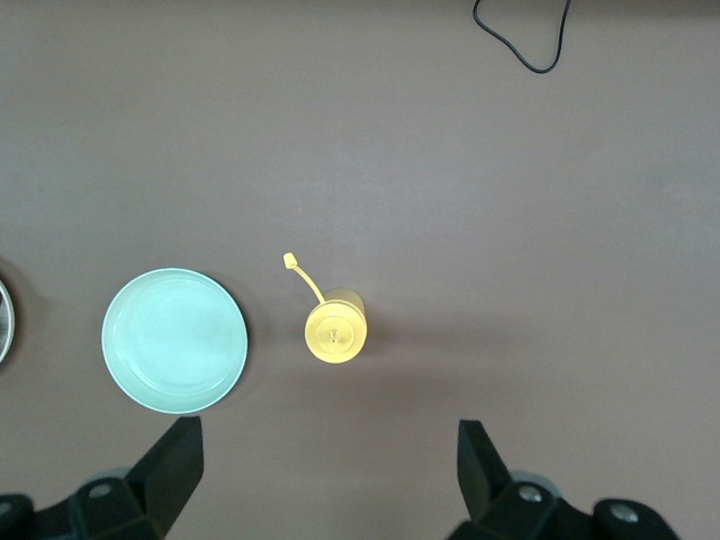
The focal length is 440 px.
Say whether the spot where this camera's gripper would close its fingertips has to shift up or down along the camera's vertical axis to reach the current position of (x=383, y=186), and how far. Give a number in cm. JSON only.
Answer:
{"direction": "up", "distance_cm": 17.6}

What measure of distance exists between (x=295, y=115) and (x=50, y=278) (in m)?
0.412

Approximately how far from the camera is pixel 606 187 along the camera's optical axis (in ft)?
1.909

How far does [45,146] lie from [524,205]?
662mm

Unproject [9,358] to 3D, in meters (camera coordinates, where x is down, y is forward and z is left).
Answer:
(0.123, 0.613, 0.502)

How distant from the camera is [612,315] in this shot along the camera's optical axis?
59.1 cm

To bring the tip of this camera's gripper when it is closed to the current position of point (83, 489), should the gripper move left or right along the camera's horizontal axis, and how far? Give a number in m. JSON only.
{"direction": "left", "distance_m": 0.057}

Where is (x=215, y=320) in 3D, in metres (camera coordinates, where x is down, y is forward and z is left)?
(0.066, 0.594, 0.201)

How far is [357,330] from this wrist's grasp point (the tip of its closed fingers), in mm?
269

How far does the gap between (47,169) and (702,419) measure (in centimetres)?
96.9

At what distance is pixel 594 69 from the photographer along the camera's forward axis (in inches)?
22.60

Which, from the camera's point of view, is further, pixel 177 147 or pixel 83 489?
pixel 177 147

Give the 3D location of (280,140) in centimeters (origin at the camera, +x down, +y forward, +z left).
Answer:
(-17.9, 58.8, 11.1)

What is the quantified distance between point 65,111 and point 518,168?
62.2 centimetres

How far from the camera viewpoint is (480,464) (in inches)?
4.66

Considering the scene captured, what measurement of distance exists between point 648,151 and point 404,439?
51.3 cm

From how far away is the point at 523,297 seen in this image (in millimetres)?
592

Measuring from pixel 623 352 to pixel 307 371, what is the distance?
436 millimetres

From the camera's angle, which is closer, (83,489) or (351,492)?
(83,489)

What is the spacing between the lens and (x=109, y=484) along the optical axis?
10.8cm

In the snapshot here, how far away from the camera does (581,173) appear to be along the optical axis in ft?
1.908

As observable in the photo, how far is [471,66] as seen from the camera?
22.73 inches

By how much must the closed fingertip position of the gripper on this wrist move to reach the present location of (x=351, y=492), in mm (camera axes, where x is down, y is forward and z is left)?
(252, 449, 5)

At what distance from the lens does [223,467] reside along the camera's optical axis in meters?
0.615

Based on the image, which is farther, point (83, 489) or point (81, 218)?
point (81, 218)
